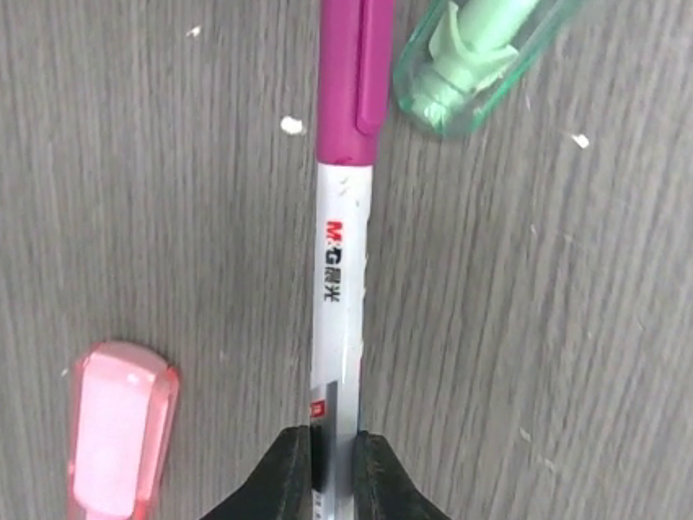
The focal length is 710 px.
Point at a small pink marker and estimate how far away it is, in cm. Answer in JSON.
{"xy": [126, 378], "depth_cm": 18.0}
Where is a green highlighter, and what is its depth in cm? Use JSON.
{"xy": [501, 8], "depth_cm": 13.0}
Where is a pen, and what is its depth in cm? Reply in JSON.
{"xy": [357, 12], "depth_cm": 11.7}
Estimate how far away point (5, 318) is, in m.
0.196
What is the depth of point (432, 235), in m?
0.161
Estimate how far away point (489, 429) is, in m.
0.176
